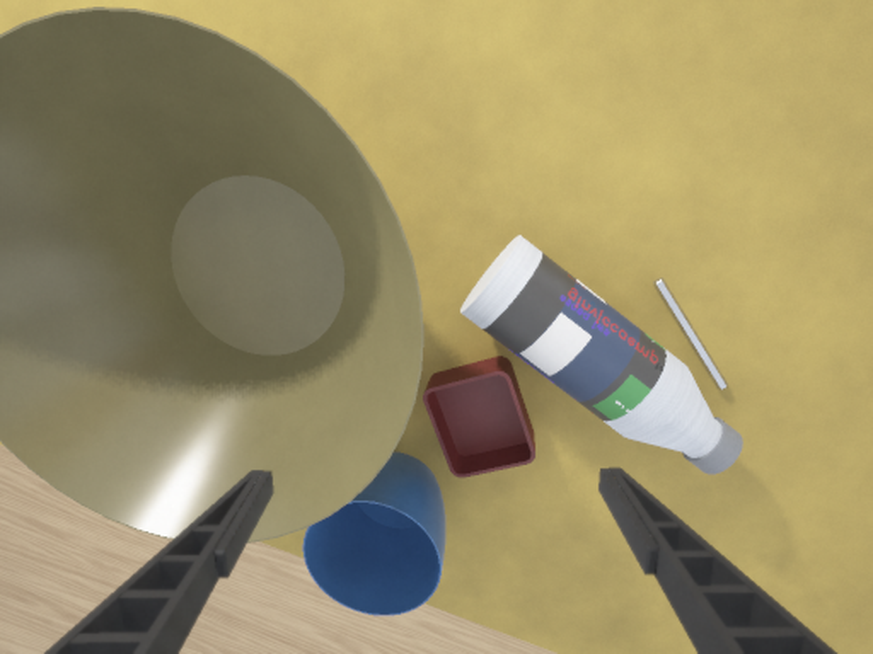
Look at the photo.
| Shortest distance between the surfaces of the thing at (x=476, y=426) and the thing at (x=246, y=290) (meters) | 0.048 m |
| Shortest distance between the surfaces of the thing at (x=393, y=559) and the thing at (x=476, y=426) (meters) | 0.015 m |
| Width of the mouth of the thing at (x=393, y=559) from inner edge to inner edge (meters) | 0.082 m |
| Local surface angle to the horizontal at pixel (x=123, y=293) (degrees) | 56 degrees |
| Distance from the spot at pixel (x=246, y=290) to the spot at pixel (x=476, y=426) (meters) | 0.173 m |
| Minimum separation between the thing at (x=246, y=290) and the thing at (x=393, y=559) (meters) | 0.030 m |
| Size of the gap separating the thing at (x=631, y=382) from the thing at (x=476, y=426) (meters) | 0.015 m |
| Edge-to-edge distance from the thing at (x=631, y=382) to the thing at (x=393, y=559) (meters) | 0.103 m |
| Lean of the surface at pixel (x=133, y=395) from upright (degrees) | 33 degrees |
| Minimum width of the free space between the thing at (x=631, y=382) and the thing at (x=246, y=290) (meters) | 0.042 m |
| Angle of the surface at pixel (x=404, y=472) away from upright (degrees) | 10 degrees |
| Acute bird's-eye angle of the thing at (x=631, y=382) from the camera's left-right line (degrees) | 36 degrees |
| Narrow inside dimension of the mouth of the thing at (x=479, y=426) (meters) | 0.051 m |
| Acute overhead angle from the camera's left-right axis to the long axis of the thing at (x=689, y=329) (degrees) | 54 degrees |
